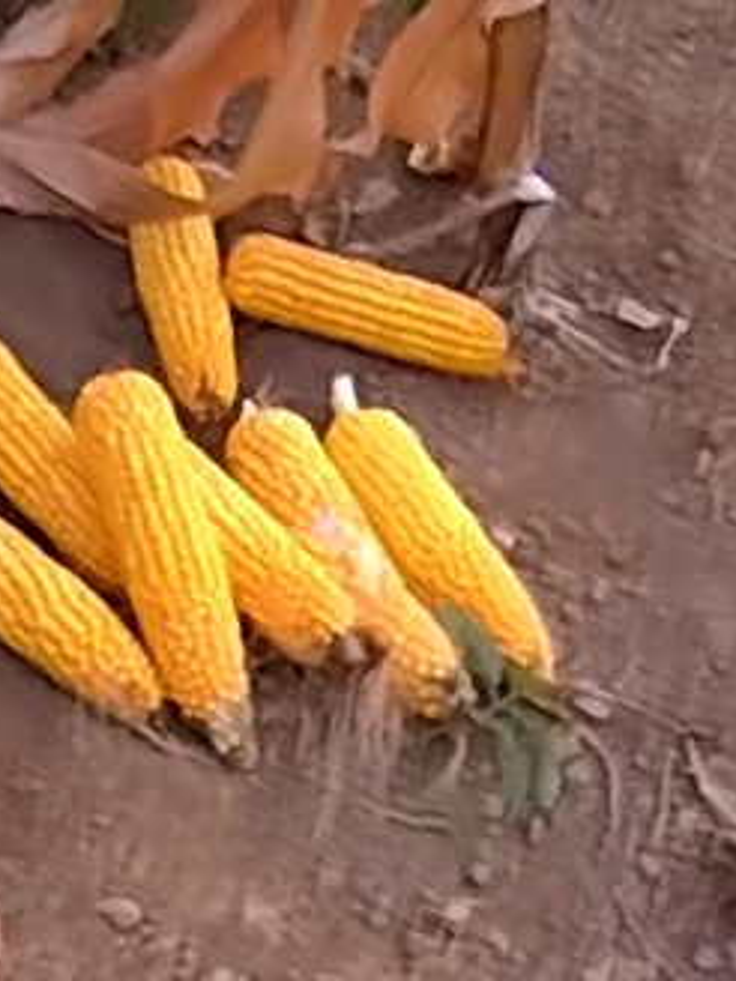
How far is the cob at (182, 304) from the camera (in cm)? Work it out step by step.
Endpoints: (157, 156), (208, 422)
Actual span ≈ 18.4 cm
Apparent span = sqrt((208 - 157)^2 + (422 - 156)^2) = 271 px
Focal length ≈ 1730 px
Distance = focal length * actual span / apparent span = 1730 * 18.4 / 271 = 117.5 cm
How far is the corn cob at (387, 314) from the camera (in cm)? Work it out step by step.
Endpoints: (223, 264), (511, 347)
Actual span ≈ 20.2 cm
Apparent span = sqrt((511 - 223)^2 + (347 - 264)^2) = 300 px
Distance = focal length * actual span / apparent span = 1730 * 20.2 / 300 = 116.5 cm
